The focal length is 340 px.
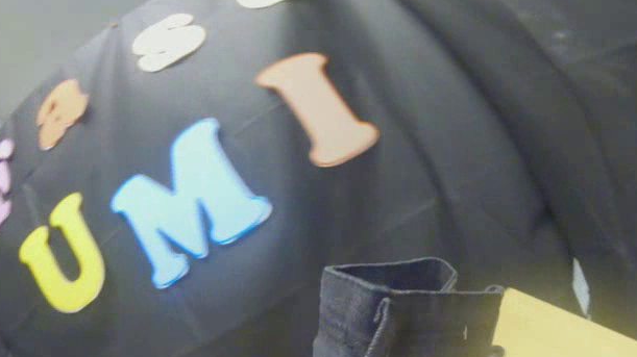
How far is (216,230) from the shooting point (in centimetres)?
65.6

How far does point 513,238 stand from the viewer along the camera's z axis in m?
0.638

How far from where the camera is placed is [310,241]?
2.133ft

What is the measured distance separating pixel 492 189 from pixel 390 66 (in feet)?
1.263

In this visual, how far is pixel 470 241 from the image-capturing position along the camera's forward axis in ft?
2.167

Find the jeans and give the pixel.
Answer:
[387,349]

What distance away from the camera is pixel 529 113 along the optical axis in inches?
21.66

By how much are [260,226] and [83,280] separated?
20.23 inches

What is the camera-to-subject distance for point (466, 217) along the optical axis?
0.669 metres

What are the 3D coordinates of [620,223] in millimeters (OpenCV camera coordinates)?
(529, 40, 407)

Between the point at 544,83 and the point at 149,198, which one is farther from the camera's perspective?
the point at 149,198

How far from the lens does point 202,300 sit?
633 millimetres

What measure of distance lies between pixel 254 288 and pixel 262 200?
0.670 ft

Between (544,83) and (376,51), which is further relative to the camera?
(376,51)

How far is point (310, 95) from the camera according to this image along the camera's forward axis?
2.368ft

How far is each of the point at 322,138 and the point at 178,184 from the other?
1.064 feet

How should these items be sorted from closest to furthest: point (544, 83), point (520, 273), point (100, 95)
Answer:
point (544, 83) → point (520, 273) → point (100, 95)

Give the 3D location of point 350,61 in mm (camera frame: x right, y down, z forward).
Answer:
(70, -321, 751)
